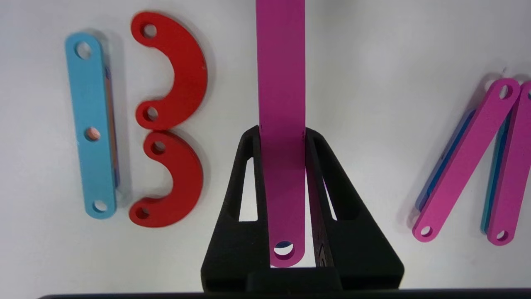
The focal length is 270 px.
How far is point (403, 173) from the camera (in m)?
0.203
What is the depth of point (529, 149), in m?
0.192
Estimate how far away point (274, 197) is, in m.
0.127
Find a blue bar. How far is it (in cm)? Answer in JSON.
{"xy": [91, 124], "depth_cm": 16.6}
